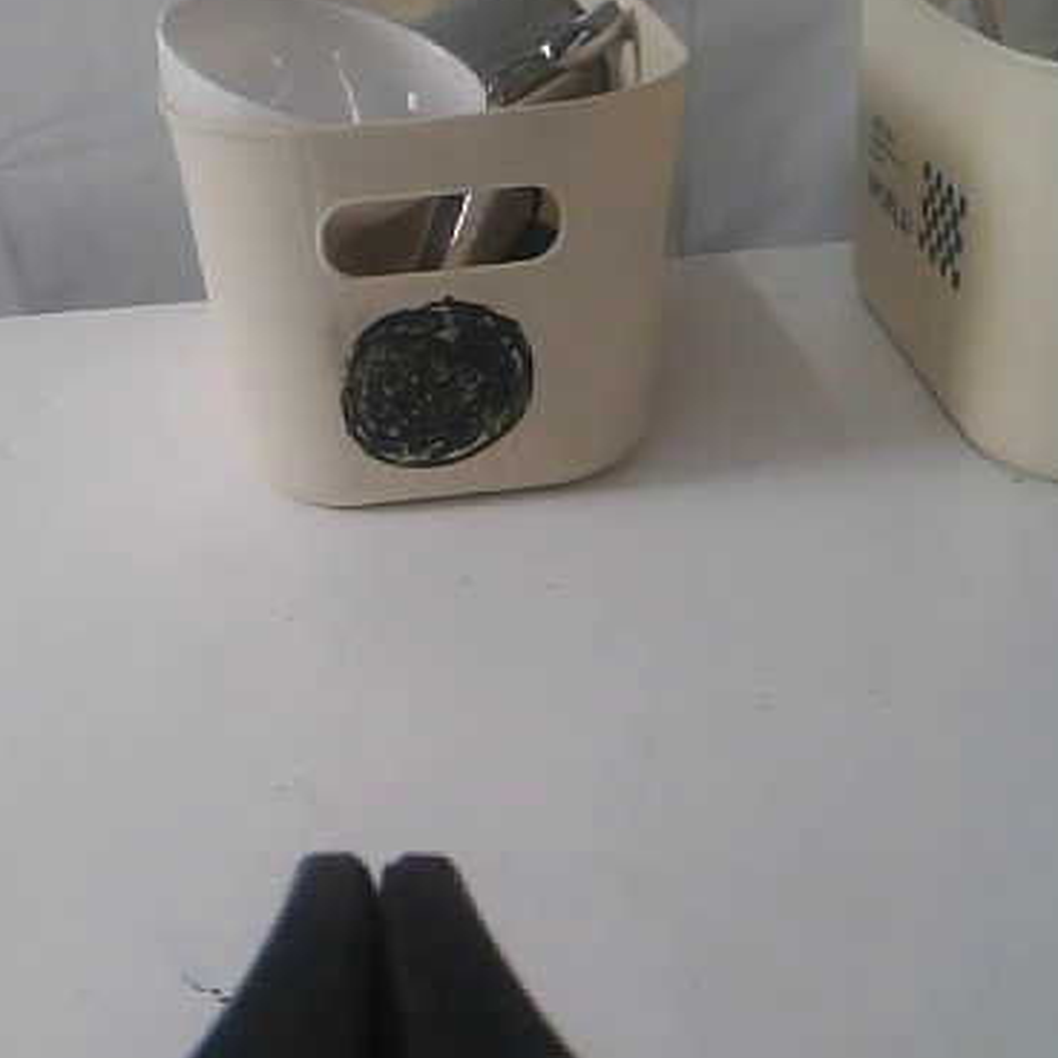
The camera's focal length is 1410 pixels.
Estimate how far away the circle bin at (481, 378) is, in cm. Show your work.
True size ≈ 15.7 cm
Opposite edges: (201, 254), (667, 205)
Size in the image = √((667 - 201)² + (254 - 205)²) = 469 px
Distance from the camera = focal length · true size / size in the image = 1410 · 15.7 / 469 = 47.2 cm
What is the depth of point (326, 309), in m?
0.47
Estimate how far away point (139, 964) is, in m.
0.35
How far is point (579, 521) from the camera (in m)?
0.51
